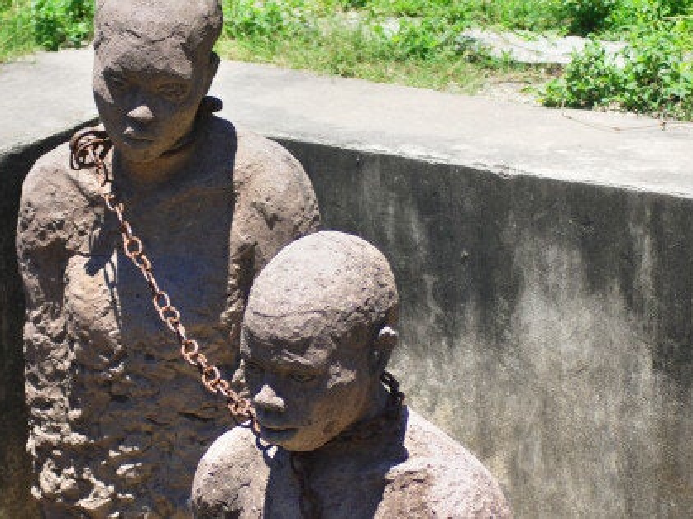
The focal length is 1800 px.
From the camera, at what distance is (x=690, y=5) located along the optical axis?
790 centimetres

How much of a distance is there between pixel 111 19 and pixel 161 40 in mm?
171

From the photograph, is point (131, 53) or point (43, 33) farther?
point (43, 33)

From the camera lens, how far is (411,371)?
6287 millimetres

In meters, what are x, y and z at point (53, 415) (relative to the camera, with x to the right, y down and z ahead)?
(-0.88, 0.47, 5.37)

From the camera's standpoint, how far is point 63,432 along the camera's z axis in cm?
534

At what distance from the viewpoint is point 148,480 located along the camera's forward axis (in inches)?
209

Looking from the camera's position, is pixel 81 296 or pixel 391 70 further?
pixel 391 70

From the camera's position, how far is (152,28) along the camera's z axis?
4826 mm

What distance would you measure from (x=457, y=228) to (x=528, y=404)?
63 centimetres

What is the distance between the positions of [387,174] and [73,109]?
1219 mm

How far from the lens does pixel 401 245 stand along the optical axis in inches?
243

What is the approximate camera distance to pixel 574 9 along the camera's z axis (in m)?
7.87

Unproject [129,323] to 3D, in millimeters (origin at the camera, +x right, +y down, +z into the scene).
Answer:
(-619, 182, 5121)

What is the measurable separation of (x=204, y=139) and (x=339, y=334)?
1.66 metres

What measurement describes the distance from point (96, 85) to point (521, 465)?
6.86ft

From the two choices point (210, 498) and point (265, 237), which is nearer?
point (210, 498)

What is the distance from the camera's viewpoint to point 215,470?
153 inches

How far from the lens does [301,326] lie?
141 inches

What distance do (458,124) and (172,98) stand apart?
1.77 m

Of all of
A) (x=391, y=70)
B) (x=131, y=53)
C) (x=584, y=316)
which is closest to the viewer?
(x=131, y=53)

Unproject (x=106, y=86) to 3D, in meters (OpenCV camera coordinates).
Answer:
(-0.65, -0.47, 4.87)

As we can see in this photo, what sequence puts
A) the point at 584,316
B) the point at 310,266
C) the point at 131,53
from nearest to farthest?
1. the point at 310,266
2. the point at 131,53
3. the point at 584,316
